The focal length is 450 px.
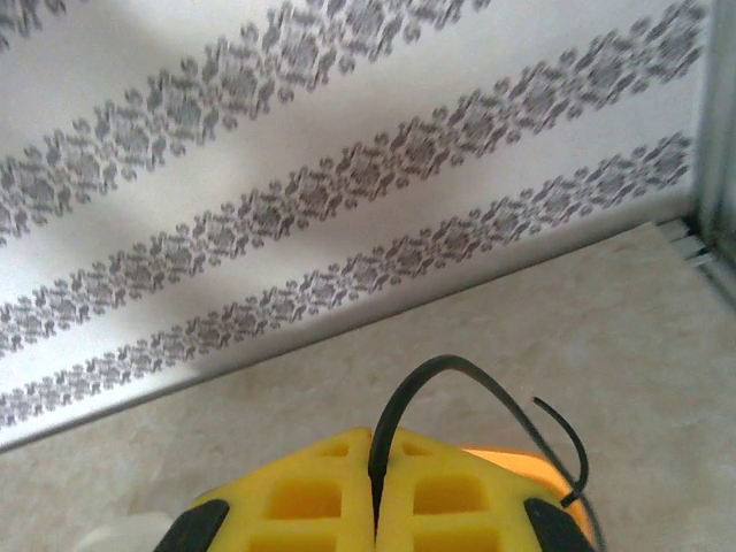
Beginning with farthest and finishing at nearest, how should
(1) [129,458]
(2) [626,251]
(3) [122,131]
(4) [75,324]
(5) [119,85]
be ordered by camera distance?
(1) [129,458] → (4) [75,324] → (2) [626,251] → (3) [122,131] → (5) [119,85]

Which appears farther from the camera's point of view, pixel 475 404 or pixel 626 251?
pixel 626 251

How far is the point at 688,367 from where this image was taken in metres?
0.416

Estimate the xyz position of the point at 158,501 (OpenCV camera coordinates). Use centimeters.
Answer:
(-26.6, 28.0, 56.8)

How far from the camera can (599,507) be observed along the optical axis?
1.237 ft

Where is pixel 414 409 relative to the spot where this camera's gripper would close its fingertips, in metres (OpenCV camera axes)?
(0.051, 0.108, 0.410)

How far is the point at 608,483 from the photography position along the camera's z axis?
15.15 inches

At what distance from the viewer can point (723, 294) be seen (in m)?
0.455

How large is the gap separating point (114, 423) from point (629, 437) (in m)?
0.697

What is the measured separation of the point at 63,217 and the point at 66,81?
6.08 inches

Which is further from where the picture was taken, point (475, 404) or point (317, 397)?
point (317, 397)

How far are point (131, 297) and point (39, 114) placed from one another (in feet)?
0.775

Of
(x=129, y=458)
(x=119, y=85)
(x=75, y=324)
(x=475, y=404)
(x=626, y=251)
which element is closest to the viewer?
(x=119, y=85)

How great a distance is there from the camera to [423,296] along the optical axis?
23.47 inches

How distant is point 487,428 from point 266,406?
0.288 meters

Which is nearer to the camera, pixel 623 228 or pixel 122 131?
pixel 122 131

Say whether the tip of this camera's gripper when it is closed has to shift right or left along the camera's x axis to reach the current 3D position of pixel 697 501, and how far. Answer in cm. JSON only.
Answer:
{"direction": "right", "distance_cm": 25.9}

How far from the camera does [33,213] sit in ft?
1.523

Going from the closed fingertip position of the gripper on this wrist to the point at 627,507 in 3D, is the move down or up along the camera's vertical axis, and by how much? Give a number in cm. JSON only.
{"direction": "down", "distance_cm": 15.2}

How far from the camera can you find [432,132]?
0.439m

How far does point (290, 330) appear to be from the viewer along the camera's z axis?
0.630 m

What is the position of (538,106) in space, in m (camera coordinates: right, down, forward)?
(0.162, -0.166, 0.427)

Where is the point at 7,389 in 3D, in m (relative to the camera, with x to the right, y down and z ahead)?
(-0.540, 0.162, 0.670)

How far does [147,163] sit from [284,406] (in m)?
0.329

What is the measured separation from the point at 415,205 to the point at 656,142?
0.256 m

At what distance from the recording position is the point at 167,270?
53.6cm

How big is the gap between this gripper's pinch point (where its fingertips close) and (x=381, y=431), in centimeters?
1.3
